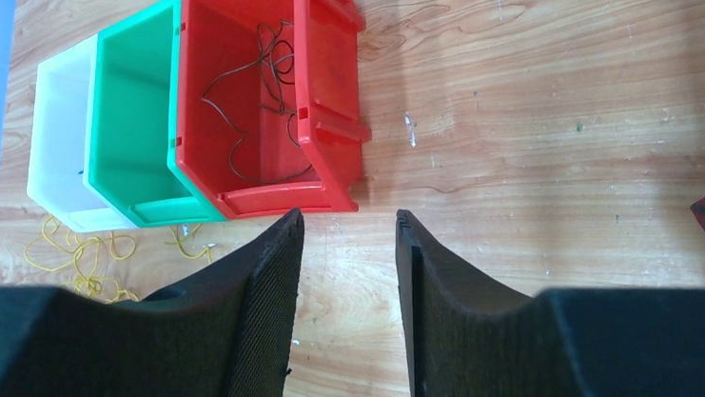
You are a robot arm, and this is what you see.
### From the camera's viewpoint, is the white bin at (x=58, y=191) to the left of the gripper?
Yes.

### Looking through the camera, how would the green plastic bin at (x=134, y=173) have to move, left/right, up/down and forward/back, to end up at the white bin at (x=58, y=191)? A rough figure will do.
0.11 m left, then 0.02 m down, then 0.05 m forward.

